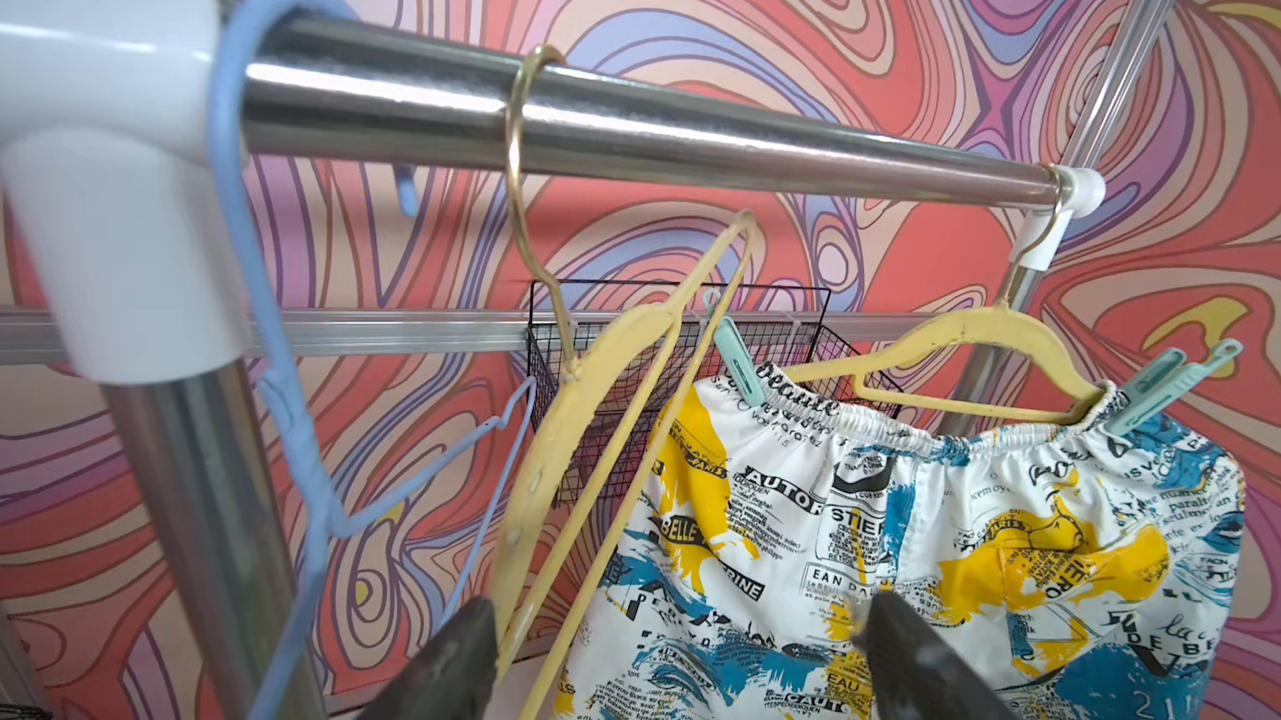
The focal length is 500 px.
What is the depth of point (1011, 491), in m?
0.33
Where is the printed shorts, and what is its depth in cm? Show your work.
Position in the image: (1055, 541)
Edge pixels: (603, 580), (1234, 580)
Apparent size = 1234 − 603 = 631 px
Actual size ≈ 39.9 cm
Distance from the camera = focal length × actual size / apparent size = 500 × 39.9 / 631 = 31.6 cm
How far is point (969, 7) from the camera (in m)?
0.58
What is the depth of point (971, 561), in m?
0.34
